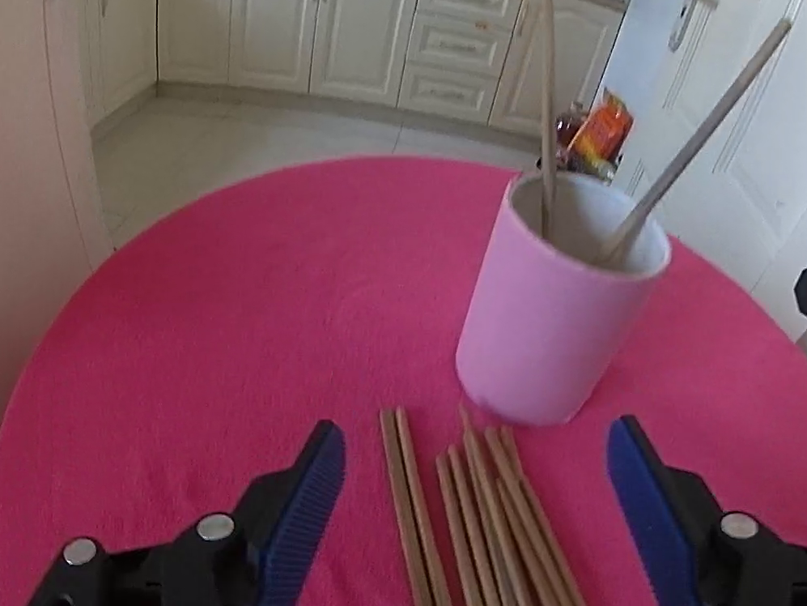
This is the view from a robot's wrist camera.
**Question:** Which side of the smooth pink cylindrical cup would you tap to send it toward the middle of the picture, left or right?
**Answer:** right

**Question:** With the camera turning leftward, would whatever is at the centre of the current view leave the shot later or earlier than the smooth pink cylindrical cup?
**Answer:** later

